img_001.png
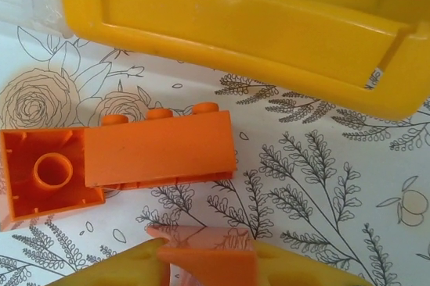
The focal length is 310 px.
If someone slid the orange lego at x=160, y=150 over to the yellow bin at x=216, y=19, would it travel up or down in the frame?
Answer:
Up.
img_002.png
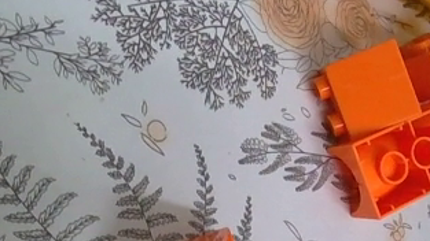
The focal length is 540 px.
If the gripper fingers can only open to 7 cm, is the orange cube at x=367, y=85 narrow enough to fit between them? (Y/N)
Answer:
Y.
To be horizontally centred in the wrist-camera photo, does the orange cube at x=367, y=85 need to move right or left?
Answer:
Left.
